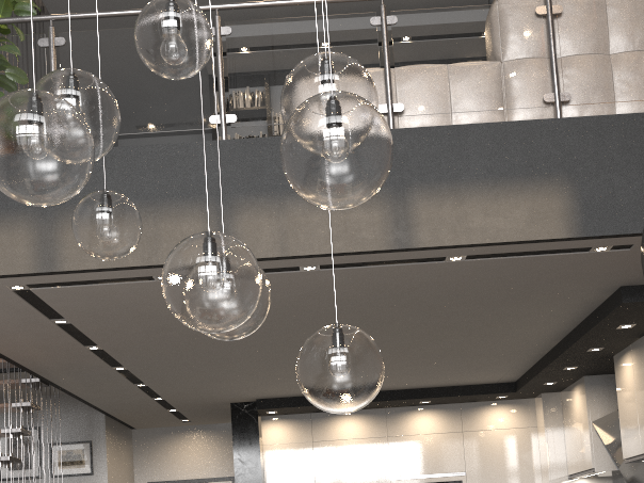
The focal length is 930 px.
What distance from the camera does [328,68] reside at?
2.32 m

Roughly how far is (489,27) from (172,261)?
3.26 meters

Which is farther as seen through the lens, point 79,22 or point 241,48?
point 79,22

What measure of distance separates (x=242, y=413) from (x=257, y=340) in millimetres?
2637

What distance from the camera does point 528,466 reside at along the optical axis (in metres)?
8.86

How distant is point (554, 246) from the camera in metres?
4.73

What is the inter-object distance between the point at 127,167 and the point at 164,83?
0.50m

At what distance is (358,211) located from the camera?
4.66 m

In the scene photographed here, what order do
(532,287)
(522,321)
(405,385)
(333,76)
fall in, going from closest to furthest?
(333,76) < (532,287) < (522,321) < (405,385)

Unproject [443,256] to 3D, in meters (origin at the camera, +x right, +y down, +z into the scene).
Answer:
(0.60, 0.08, 4.76)

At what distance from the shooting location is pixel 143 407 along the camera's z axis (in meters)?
8.72

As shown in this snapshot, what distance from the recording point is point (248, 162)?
4.75 metres

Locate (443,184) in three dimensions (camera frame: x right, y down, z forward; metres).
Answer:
(0.59, -0.26, 4.69)

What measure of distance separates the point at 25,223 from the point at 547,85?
8.72 ft

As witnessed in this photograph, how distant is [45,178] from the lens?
2.00 metres

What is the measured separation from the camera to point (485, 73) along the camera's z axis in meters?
4.96

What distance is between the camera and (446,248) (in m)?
4.65

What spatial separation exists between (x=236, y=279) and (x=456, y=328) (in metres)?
4.36

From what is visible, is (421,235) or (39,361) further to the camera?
(39,361)

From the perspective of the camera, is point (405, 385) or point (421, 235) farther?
point (405, 385)

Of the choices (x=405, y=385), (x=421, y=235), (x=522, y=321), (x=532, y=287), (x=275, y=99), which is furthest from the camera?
(x=405, y=385)

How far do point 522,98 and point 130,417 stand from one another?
18.9ft

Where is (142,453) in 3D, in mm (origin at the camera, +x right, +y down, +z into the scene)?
(-1974, 2282, 10016)
